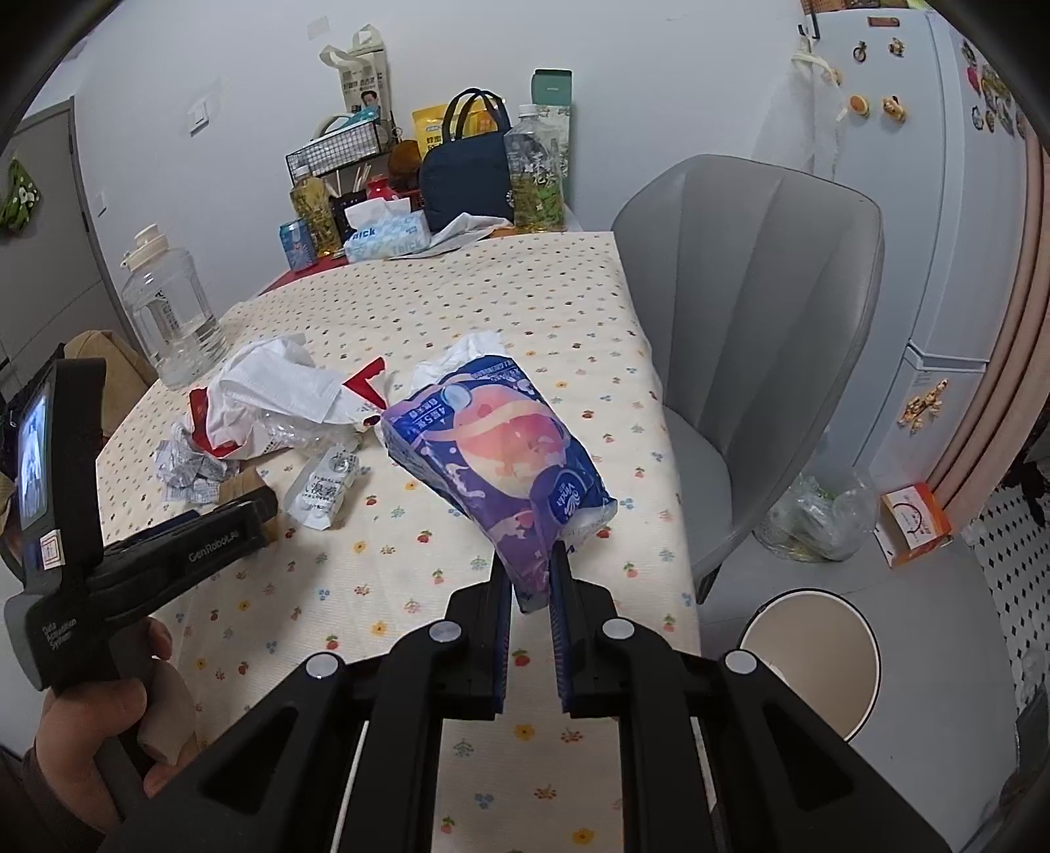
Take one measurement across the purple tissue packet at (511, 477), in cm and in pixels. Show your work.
Physical span ≈ 6.6 cm
Opposite edges: (432, 384), (568, 544)
Apparent span = √((568 − 432)² + (544 − 384)²) = 210 px
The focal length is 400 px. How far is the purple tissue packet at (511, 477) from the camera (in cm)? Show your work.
Distance from the camera = focal length × physical span / apparent span = 400 × 6.6 / 210 = 12.6 cm
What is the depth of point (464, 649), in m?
0.073
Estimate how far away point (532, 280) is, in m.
0.435
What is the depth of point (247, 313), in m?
0.559
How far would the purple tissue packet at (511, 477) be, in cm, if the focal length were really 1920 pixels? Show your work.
Distance from the camera = focal length × physical span / apparent span = 1920 × 6.6 / 210 = 60.3 cm
